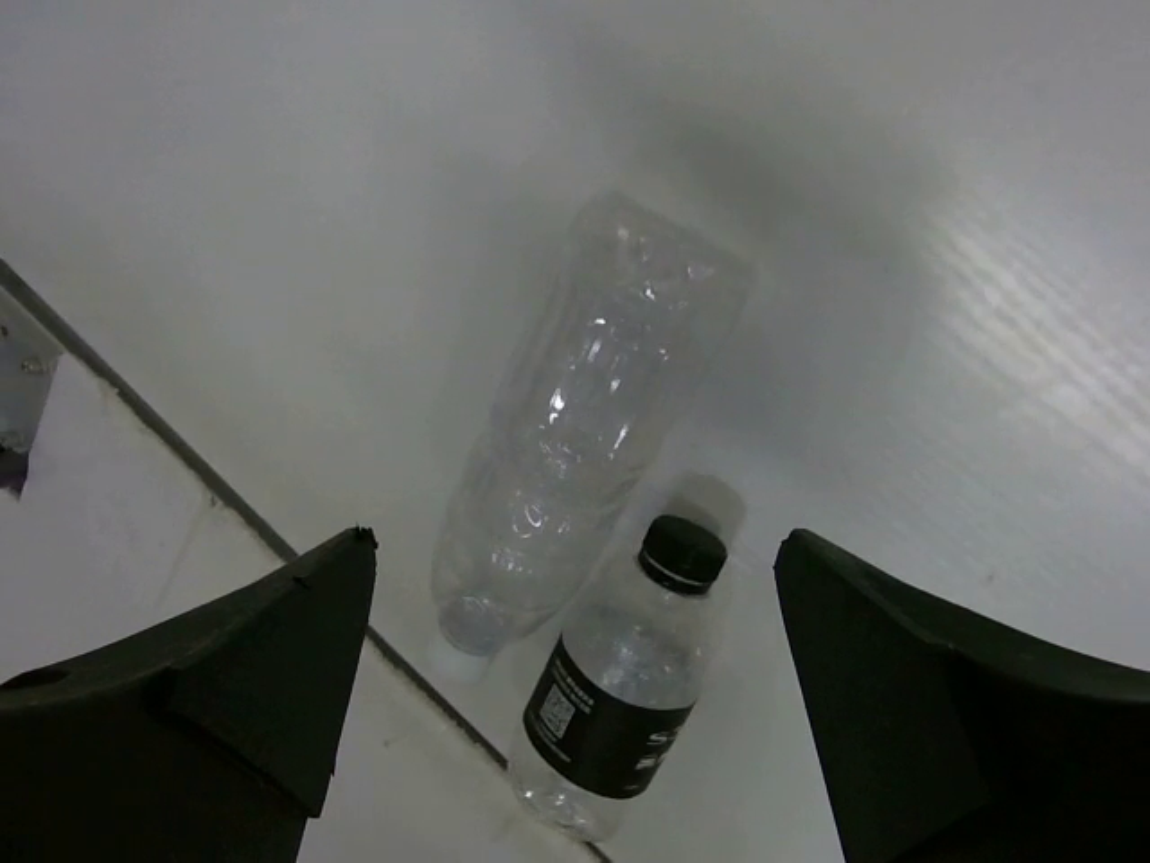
nearer the camera? the bottle at (620, 682) or the white cap at (457, 666)
Format: JSON
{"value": "bottle"}
Not the length, the width: how wide is the black cap at (680, 556)? I need it in cm. Format: JSON
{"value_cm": 3}
How wide is the bottle at (620, 682), for grasping purposes? I need it in cm. Format: JSON
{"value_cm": 6}
How long does the bottle at (620, 682) measure from end to end? I need it in cm. Format: JSON
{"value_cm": 13}
If I'm looking through this camera, how far away is the black cap at (680, 556)? I need it in cm. Format: JSON
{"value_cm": 26}
